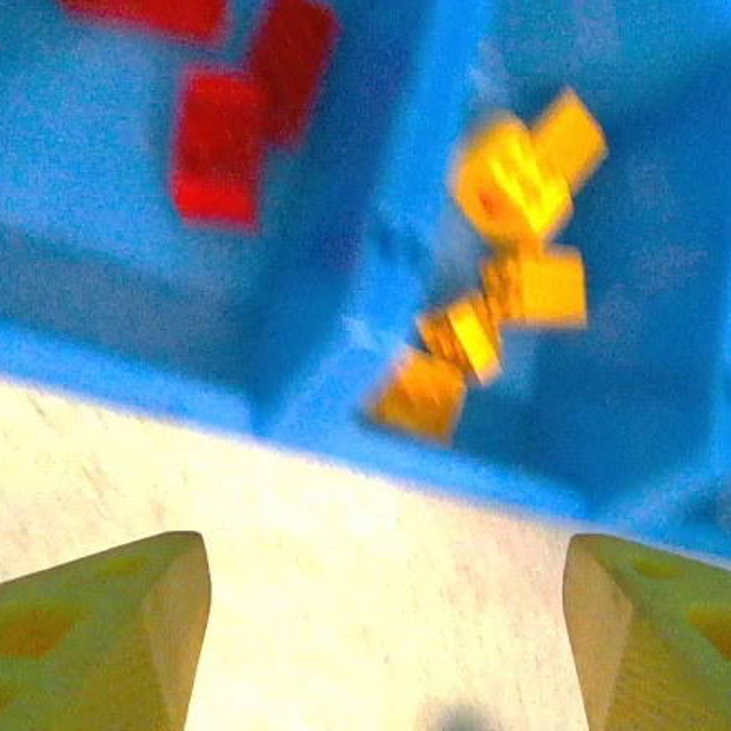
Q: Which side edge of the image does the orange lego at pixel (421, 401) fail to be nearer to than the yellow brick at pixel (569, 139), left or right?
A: right
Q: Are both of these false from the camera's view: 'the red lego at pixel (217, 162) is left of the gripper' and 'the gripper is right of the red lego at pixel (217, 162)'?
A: no
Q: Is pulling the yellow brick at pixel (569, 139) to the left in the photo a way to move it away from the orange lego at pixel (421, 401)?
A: no
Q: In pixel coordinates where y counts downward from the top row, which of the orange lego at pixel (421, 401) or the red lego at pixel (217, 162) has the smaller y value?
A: the red lego
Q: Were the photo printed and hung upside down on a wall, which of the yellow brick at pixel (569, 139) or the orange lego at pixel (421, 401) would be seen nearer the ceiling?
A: the orange lego
